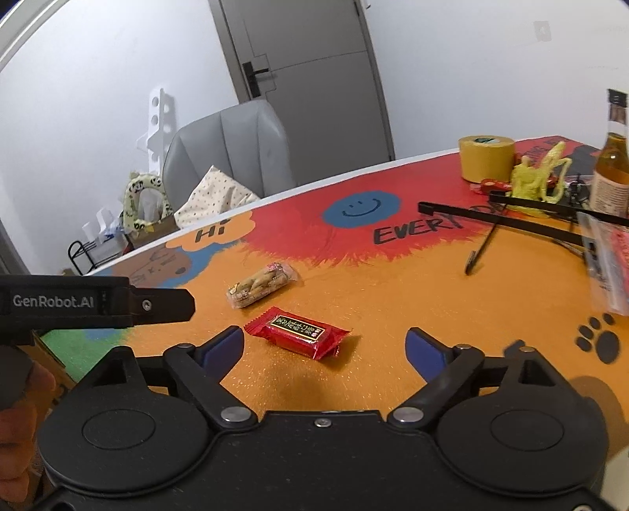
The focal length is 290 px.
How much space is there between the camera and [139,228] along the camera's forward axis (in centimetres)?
154.4

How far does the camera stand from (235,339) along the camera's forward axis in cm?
12.5

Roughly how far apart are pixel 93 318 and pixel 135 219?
1.790 meters

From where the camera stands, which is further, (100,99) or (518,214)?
(100,99)

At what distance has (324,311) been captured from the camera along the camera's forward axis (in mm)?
230

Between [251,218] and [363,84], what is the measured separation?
165.0 centimetres

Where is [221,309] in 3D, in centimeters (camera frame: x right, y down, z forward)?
(-9.4, 4.6, 26.3)

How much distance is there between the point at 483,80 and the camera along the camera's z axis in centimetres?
72.6

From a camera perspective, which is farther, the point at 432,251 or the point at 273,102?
the point at 273,102

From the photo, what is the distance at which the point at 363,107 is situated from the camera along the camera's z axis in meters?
1.715

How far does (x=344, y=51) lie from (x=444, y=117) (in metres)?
0.889

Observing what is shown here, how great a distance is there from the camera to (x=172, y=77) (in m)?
1.394

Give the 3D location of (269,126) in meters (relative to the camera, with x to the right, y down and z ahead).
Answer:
(-0.166, -0.419, 0.854)

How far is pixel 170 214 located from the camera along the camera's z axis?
1.537 metres

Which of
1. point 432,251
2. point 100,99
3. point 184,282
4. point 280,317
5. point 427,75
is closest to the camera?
point 280,317

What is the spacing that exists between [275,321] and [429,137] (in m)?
1.383

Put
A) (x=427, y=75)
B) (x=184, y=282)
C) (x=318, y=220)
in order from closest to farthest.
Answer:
(x=184, y=282) < (x=318, y=220) < (x=427, y=75)

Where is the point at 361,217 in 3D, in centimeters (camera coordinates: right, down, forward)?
(4.5, -4.8, 33.6)

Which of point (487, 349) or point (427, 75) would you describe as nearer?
point (487, 349)

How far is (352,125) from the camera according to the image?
1.772 metres

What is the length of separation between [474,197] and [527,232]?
9.2 cm

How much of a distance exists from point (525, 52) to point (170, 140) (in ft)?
6.158

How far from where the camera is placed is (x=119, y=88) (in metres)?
1.324
